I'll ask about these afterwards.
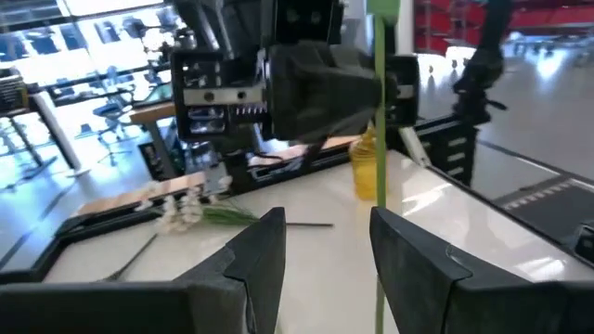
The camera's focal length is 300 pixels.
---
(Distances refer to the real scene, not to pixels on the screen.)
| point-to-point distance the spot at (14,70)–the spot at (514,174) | 4.5 meters |
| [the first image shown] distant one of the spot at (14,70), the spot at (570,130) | the spot at (14,70) |
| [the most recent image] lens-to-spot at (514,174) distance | 1.9 meters |
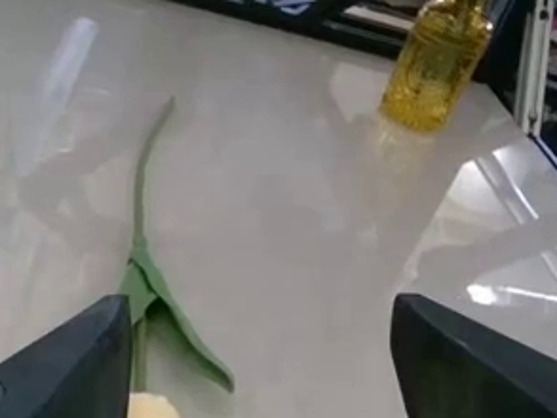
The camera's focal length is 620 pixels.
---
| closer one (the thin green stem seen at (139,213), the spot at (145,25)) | the thin green stem seen at (139,213) |
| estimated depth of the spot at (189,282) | 0.3 meters |
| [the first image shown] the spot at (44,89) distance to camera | 3.2 meters |
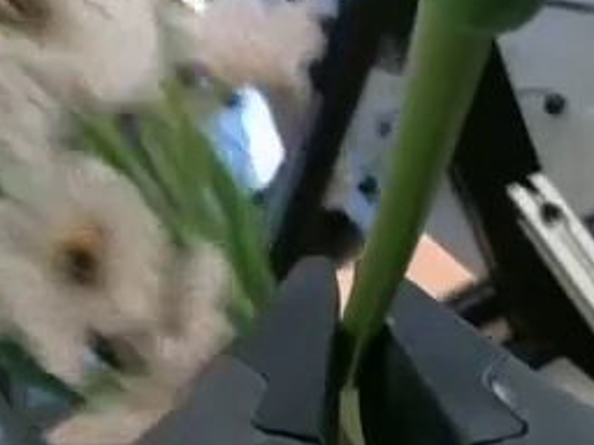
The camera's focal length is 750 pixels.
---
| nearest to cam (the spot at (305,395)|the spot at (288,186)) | the spot at (305,395) |
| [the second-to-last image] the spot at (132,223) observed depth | 0.4 meters |
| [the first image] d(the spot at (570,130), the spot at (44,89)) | 5.0 meters |
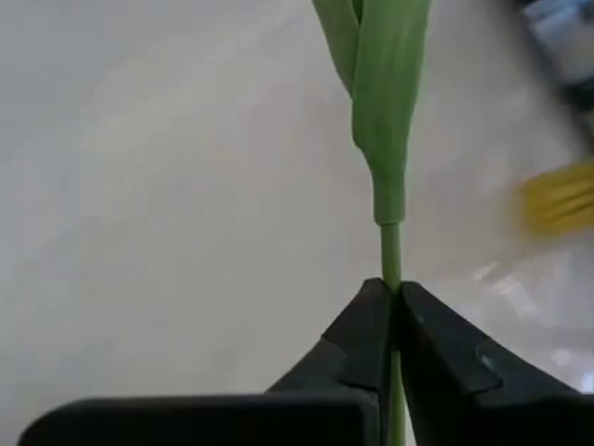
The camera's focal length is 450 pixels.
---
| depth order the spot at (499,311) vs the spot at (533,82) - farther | the spot at (533,82) |
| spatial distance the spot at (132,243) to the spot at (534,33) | 0.4 meters |
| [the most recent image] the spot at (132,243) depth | 0.2 meters |
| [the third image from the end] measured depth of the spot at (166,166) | 0.4 meters |
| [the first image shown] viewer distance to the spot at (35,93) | 3.1 meters |
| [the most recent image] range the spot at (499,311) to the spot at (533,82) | 0.2 meters |
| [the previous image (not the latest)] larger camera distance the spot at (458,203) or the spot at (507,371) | the spot at (458,203) |
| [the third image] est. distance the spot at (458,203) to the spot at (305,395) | 0.3 meters |
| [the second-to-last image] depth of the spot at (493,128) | 0.4 meters |
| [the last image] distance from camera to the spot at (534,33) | 0.4 meters |
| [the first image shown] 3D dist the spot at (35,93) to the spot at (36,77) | 0.3 meters |
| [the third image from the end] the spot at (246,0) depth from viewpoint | 0.7 meters |
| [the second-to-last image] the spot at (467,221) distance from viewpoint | 0.4 meters |
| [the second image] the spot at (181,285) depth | 0.3 meters |
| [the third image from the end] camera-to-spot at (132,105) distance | 0.5 meters |
